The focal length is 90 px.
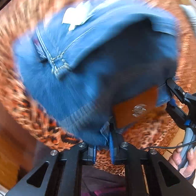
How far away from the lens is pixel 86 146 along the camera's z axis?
7.5 cm

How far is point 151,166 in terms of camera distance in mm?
45

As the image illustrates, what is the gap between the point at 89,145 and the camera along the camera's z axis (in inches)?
3.01

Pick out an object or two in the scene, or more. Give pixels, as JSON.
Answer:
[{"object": "leopard-print bed", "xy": [154, 132]}, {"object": "jeans", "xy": [71, 84]}]

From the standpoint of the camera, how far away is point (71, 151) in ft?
0.210

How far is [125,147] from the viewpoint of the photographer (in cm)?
6.8

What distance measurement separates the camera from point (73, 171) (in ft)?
0.141

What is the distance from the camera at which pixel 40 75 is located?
0.067 meters

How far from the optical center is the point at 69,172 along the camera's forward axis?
42 millimetres
